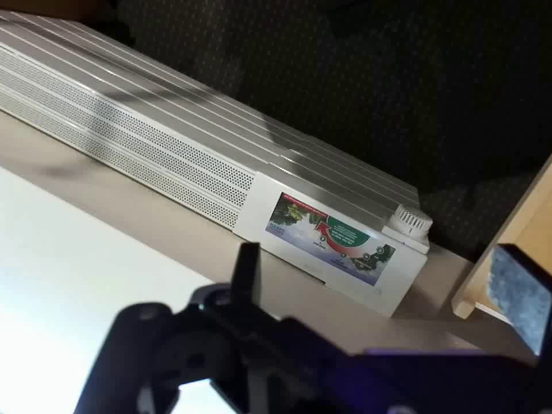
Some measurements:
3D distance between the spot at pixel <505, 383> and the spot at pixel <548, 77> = 1220 mm
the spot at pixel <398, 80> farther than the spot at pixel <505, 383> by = 1073 mm
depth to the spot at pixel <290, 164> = 927 mm
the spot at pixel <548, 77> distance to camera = 1048 mm
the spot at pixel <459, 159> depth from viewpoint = 1164 mm
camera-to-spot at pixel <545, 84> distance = 1053 mm
